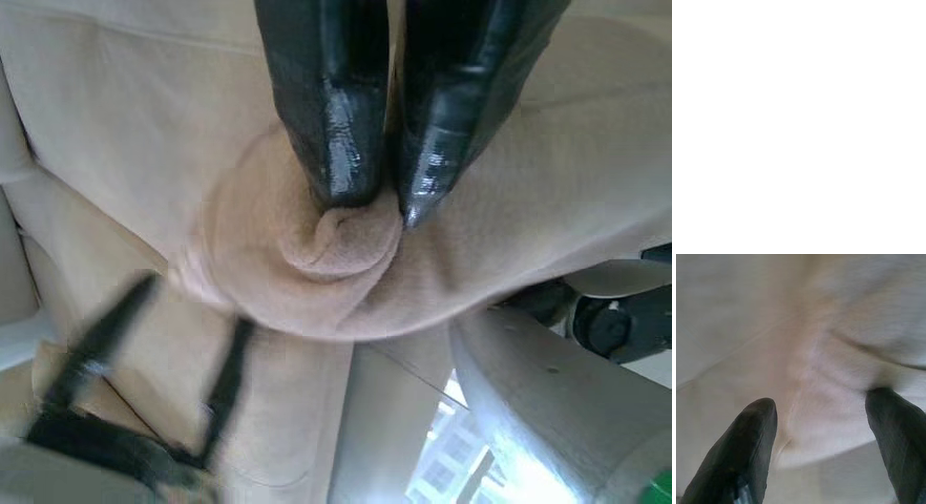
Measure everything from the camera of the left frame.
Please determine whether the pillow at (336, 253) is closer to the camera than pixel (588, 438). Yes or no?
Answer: yes
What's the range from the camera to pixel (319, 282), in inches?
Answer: 3.6 in
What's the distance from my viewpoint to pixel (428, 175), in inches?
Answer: 2.7 in
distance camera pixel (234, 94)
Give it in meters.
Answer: 0.337 m
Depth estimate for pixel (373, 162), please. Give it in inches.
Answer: 2.6 in
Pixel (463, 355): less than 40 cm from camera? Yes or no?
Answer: yes
